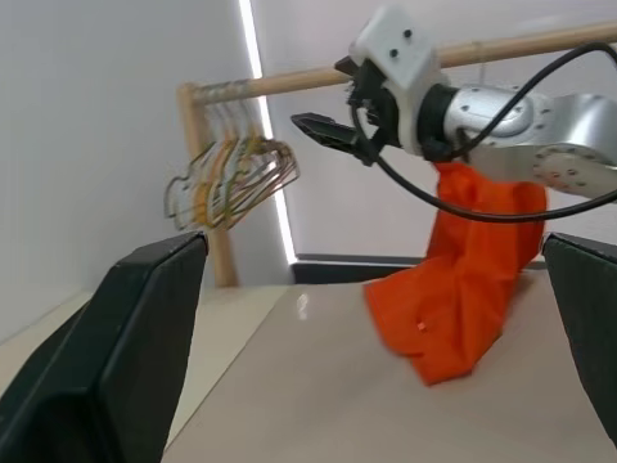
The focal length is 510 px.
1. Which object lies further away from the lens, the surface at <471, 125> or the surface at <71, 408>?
The surface at <471, 125>
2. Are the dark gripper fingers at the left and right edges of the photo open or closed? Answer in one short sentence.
The gripper is open.
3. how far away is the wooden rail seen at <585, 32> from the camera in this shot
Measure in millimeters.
550 mm
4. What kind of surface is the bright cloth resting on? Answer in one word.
Table
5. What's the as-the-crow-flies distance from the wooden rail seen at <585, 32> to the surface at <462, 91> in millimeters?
303 mm
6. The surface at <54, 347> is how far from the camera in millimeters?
67 mm
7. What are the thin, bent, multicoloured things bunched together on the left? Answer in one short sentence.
They are clothes hangers.
